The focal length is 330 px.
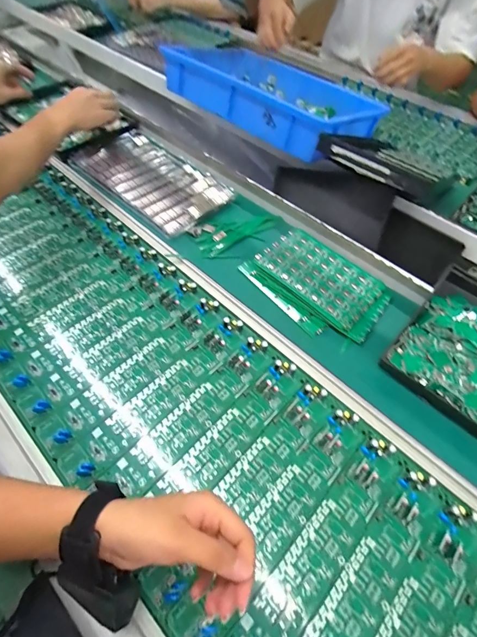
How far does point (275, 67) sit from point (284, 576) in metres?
0.96

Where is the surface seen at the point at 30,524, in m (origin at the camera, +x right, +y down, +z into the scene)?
(-0.168, 0.164, 0.270)

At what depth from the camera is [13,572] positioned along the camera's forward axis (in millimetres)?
624

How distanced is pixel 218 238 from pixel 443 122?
2.412 ft

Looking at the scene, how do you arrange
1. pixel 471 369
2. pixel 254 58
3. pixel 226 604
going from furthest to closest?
pixel 254 58 → pixel 471 369 → pixel 226 604

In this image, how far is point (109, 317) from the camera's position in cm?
48.0

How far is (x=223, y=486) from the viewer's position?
37.1 centimetres

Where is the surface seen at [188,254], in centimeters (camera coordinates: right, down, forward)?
(-8.2, -10.5, 54.3)

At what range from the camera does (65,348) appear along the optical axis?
17.62 inches

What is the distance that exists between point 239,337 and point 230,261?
14.6cm

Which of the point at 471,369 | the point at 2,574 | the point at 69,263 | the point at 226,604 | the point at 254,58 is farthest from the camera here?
the point at 254,58

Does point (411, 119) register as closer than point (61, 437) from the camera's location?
No

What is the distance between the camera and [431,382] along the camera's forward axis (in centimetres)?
41.4

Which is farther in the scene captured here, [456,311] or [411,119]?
[411,119]

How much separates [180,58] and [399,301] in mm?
610

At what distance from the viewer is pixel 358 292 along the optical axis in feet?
1.62

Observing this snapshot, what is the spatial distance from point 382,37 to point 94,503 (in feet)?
4.22

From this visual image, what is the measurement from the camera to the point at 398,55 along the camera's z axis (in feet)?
2.46

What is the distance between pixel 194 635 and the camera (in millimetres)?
304

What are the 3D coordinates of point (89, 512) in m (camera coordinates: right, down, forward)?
(-0.118, 0.152, 0.264)

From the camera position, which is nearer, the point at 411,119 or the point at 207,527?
the point at 207,527

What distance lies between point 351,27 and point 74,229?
1015mm

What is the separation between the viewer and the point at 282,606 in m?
0.32
